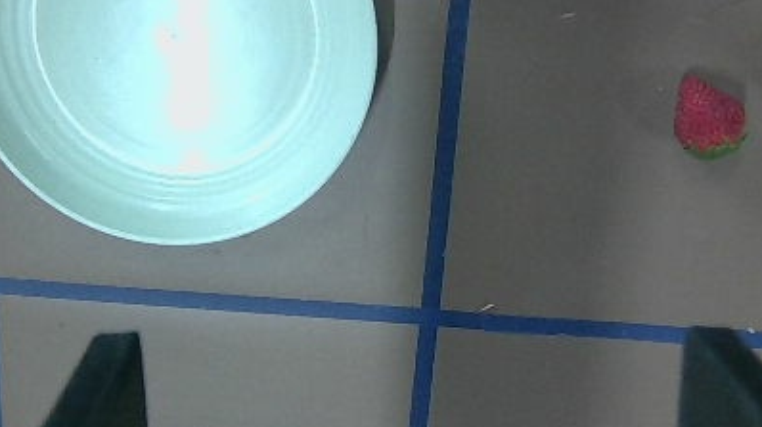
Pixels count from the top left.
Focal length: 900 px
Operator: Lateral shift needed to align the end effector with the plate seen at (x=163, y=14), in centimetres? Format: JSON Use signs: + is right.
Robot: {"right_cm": -10.4}
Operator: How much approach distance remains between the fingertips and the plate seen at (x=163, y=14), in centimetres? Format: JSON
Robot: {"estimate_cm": 27.6}
